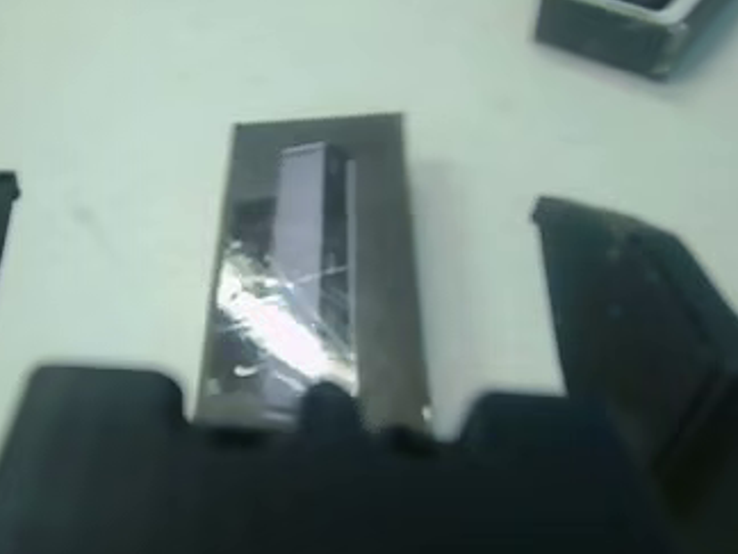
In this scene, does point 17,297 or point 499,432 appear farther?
point 17,297

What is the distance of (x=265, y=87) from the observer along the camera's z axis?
0.25m

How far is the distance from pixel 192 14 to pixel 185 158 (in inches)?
3.36

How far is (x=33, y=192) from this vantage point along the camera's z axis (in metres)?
0.23

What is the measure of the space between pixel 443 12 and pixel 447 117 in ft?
0.19

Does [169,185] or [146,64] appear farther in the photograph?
[146,64]

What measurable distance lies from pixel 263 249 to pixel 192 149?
0.254ft

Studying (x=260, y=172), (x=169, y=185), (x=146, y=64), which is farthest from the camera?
(x=146, y=64)

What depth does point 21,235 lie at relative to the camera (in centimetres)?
21.7

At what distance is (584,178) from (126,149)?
156mm

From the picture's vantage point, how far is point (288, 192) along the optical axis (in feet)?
0.62

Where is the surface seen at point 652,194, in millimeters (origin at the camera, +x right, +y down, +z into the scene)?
(84, -25, 214)

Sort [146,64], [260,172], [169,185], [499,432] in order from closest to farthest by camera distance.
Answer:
1. [499,432]
2. [260,172]
3. [169,185]
4. [146,64]

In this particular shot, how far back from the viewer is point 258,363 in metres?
0.16

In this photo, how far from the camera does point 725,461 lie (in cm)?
7.9

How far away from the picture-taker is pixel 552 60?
250 mm

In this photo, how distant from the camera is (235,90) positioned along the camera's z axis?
251 mm

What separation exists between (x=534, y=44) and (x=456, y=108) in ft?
0.14

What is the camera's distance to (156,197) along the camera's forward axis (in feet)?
0.73

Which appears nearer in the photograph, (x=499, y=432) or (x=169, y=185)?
(x=499, y=432)

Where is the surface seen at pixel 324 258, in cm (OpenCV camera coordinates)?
(-1.2, -0.5, 17.5)

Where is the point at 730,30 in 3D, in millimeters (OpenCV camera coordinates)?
(126, -87, 253)

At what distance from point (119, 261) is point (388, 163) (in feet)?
0.30
